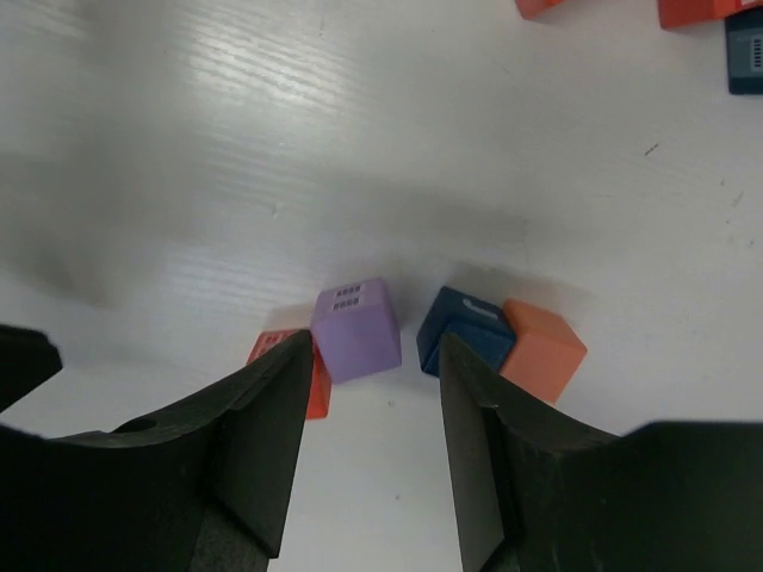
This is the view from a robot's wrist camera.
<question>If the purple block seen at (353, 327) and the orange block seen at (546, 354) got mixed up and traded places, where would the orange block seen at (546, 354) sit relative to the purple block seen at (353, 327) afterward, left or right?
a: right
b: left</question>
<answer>b</answer>
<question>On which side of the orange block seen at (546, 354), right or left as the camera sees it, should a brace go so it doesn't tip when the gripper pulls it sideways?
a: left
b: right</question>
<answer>a</answer>
